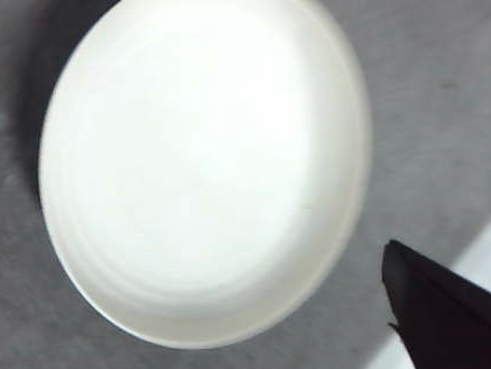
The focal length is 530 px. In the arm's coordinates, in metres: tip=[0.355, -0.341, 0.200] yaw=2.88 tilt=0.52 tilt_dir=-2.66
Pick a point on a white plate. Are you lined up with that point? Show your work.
White plate: pixel (204, 154)
Going straight down, the gripper lands at: (68, 184)
Offset right in the picture ~ 0.081 m
Offset up in the picture ~ 0.013 m
Picture right, in the arm's axes = (cos(yaw), sin(yaw)) = (cos(2.88), sin(2.88)) = (-0.966, 0.259)
Picture up, in the arm's axes = (-sin(yaw), cos(yaw)) = (-0.259, -0.966)
Move = offset right * picture right + offset up * picture up = 0.081 * (-0.966, 0.259) + 0.013 * (-0.259, -0.966) = (-0.082, 0.008) m
Target = tip + move = (0.355, -0.341) + (-0.082, 0.008) = (0.273, -0.333) m
Length of the move = sqrt((-0.082)**2 + 0.008**2) = 0.082 m
Lined up (within 0.02 m)? 0.082 >= 0.02, so no
